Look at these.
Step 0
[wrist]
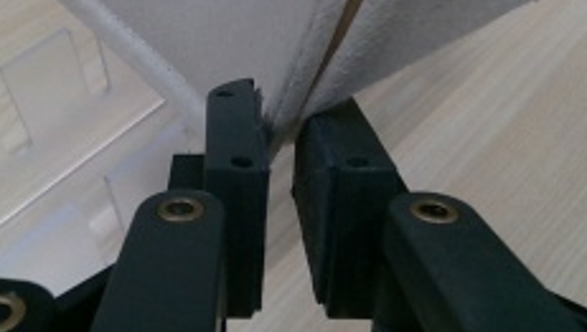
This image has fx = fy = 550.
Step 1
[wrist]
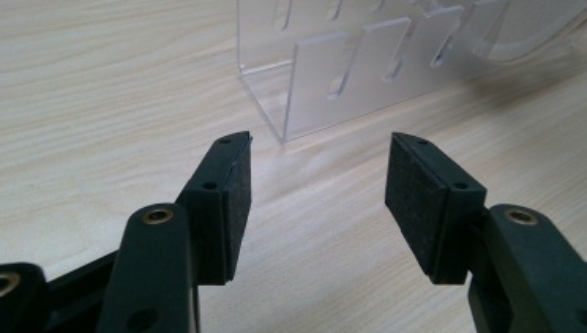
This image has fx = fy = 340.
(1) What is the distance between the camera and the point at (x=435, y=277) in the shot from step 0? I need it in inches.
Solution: 2.6
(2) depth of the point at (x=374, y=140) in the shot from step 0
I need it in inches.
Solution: 3.7
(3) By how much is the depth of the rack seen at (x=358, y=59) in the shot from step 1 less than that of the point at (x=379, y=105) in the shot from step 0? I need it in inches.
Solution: 3.3
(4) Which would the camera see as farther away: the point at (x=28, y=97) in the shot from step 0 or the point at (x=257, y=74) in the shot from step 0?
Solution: point at (x=28, y=97) in the shot from step 0
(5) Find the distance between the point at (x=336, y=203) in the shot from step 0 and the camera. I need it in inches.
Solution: 3.3
